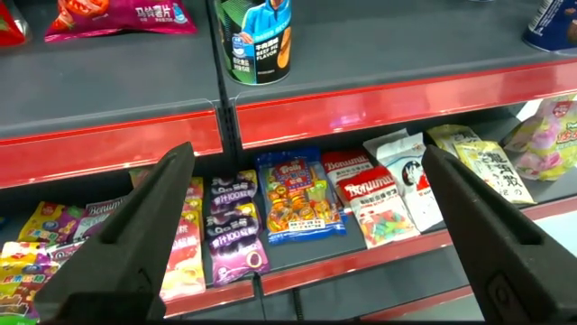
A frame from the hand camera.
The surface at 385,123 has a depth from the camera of 0.292 m.
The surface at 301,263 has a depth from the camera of 0.589 m.
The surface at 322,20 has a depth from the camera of 0.383 m.
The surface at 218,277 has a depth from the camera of 0.558 m.
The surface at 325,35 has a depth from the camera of 0.351 m.
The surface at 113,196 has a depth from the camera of 0.704 m.
